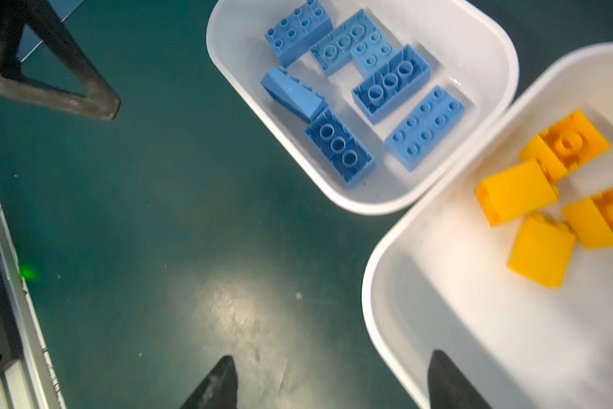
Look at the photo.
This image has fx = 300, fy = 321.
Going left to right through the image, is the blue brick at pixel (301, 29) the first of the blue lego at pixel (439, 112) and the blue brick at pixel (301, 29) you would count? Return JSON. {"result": "yes"}
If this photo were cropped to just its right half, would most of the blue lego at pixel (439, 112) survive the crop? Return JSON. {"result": "yes"}
